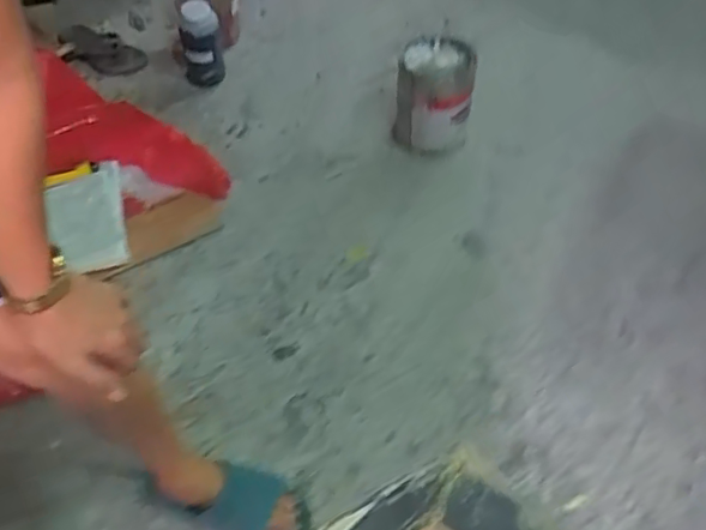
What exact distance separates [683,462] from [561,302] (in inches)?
13.17

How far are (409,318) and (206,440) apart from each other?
40.8 cm

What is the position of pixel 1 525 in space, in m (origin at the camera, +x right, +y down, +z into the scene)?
(-0.531, 0.394, 1.014)

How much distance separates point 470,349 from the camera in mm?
1154

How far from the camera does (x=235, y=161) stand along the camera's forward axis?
1486 mm

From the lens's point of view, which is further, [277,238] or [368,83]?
[368,83]

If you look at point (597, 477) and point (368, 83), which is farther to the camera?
point (368, 83)

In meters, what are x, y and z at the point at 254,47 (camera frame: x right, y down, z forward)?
(-0.248, -0.549, 1.693)

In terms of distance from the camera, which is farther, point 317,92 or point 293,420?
point 317,92

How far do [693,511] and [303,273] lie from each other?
74.8 centimetres

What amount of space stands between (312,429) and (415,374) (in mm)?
194

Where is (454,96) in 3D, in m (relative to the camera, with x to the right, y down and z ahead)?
(0.210, -0.347, 1.381)

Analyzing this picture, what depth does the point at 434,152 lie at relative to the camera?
1457mm

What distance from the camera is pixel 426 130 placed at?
1406 millimetres

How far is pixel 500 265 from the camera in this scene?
1.285 m

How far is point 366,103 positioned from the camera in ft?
5.107

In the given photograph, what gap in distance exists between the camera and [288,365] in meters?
1.156

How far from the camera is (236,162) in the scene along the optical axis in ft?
4.865

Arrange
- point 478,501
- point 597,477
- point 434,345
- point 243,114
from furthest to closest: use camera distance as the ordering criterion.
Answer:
point 243,114
point 434,345
point 597,477
point 478,501

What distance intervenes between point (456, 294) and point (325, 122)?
555mm

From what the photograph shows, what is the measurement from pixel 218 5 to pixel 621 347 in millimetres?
1169

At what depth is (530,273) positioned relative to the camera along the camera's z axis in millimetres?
1287

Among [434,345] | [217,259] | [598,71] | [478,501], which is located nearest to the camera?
[478,501]
